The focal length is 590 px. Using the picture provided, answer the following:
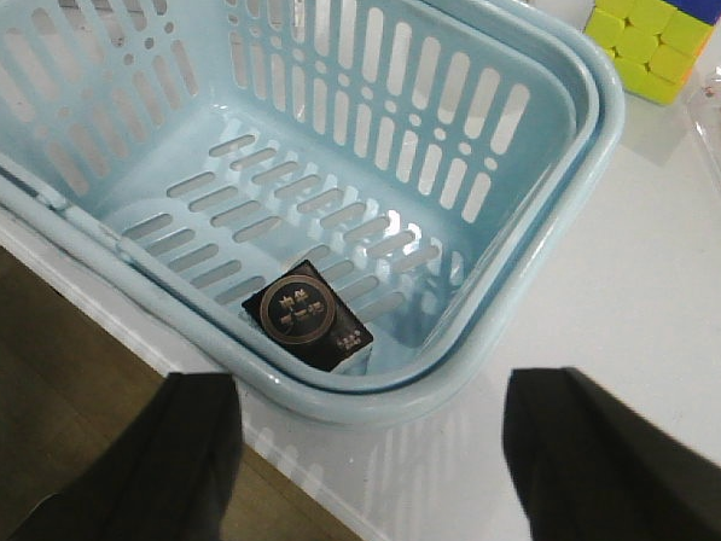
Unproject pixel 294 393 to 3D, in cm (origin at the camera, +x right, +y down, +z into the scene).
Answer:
(-2.3, 4.3, 21.0)

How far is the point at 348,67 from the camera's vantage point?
382mm

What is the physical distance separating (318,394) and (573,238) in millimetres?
311

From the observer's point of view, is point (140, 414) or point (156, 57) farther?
point (156, 57)

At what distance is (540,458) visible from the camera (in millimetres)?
95

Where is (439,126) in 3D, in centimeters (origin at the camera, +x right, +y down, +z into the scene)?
(4.9, -9.1, 37.3)

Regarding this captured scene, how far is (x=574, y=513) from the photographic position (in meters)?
0.080

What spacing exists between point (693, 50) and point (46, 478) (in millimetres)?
1221

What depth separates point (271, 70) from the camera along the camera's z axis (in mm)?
432

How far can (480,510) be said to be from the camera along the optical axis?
0.370 m

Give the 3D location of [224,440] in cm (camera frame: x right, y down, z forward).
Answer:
(-2.3, 2.9, 10.2)

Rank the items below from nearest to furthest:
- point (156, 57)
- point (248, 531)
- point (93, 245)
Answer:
1. point (93, 245)
2. point (156, 57)
3. point (248, 531)

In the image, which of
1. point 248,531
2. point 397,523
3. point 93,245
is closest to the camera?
point 93,245

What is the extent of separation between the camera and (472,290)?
231 millimetres

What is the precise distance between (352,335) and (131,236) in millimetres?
181

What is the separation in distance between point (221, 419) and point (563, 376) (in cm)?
6.1

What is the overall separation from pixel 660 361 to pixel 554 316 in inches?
2.94

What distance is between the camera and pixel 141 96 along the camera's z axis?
0.422 meters

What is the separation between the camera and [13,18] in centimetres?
31.4

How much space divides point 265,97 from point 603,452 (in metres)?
0.419

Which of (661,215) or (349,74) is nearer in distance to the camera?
(349,74)

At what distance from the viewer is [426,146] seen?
15.51 inches
